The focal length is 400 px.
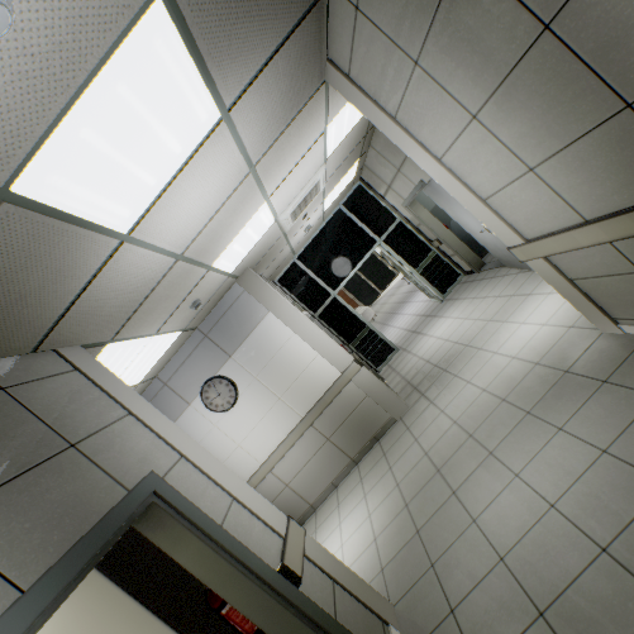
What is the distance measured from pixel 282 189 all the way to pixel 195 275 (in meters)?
1.45

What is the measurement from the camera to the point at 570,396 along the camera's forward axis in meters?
3.32

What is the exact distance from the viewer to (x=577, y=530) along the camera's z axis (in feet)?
7.73

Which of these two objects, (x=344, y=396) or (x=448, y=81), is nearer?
(x=448, y=81)

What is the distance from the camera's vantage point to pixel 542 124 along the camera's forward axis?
7.36ft

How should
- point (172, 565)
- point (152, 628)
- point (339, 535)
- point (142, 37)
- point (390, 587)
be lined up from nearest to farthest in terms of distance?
point (142, 37) → point (152, 628) → point (172, 565) → point (390, 587) → point (339, 535)

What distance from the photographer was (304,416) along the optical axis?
6219 mm

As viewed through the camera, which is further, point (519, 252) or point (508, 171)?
point (519, 252)

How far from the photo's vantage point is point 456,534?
10.5 feet

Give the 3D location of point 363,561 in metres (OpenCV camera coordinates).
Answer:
(0.49, 2.55, 4.04)

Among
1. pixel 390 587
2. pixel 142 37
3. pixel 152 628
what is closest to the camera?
pixel 142 37

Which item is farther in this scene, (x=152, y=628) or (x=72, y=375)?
(x=72, y=375)

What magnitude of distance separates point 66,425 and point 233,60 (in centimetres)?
225

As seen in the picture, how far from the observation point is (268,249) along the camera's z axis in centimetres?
665

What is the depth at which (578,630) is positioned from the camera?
76.3 inches

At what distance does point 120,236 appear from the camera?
2.61 metres

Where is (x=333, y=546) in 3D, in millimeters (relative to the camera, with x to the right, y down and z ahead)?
(209, 2865, 4864)

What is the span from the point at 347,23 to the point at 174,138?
144cm

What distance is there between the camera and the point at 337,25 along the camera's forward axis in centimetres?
290

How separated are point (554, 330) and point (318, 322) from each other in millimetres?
4997

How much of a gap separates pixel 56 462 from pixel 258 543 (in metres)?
1.37

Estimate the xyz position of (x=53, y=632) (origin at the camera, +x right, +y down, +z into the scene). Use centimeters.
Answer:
(-162, 195, 239)

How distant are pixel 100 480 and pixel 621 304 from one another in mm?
3747
